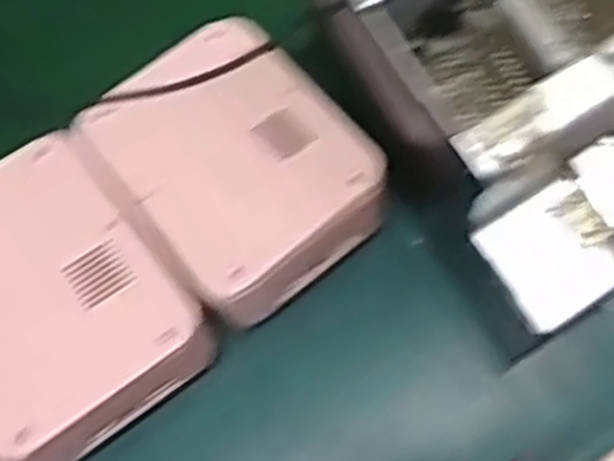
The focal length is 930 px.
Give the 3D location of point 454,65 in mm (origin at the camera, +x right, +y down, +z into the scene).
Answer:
(72, -81, 444)

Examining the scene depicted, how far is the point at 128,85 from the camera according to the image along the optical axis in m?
0.46

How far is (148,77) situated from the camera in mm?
464

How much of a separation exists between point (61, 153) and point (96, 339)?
0.301 ft

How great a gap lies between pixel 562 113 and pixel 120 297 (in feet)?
0.68

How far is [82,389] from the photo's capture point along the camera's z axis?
1.360 feet

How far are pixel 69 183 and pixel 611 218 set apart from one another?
9.65 inches

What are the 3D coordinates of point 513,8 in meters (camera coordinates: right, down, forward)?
(0.084, -0.090, 0.365)

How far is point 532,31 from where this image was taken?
364 millimetres

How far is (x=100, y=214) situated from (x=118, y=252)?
2.0 cm

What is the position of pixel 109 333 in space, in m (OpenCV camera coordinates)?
(-0.083, 0.044, 0.420)

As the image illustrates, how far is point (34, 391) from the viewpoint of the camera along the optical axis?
1.354ft

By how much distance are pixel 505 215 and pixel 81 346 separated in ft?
0.62

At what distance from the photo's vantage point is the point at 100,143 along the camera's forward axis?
451 mm

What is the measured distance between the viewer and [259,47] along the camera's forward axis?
0.46 m

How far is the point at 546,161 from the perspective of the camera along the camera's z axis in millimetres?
398

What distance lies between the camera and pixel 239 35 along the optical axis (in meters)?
0.46

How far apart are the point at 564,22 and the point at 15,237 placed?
270 mm
